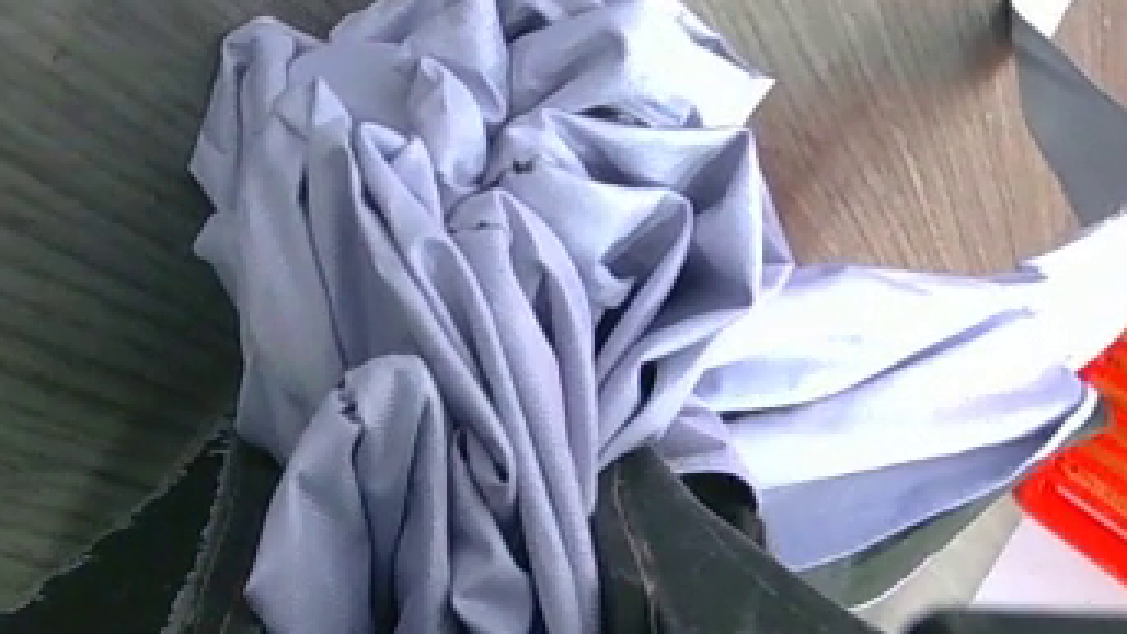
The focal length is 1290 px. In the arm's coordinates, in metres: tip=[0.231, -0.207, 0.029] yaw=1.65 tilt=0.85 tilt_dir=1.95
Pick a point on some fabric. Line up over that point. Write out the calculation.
Fabric: at (494, 244)
Where the gripper would land: (315, 350)
Offset right in the image ≈ -0.009 m, ignoring height (the point only appears right of the landing spot because of the viewpoint)
Offset up in the image ≈ 0.039 m
Image right, in the arm's axes = (cos(yaw), sin(yaw)) = (cos(1.65), sin(1.65)) = (-0.079, 0.997)
Image up, in the arm's axes = (-sin(yaw), cos(yaw)) = (-0.997, -0.079)
Move = offset right × image right + offset up × image up = -0.009 × (-0.079, 0.997) + 0.039 × (-0.997, -0.079) = (-0.038, -0.012) m
Target = tip + move = (0.231, -0.207) + (-0.038, -0.012) = (0.193, -0.219) m
Length of the move = √((-0.038)² + (-0.012)²) = 0.040 m
Already lined up (within 0.02 m)? 0.040 ≥ 0.02, so no
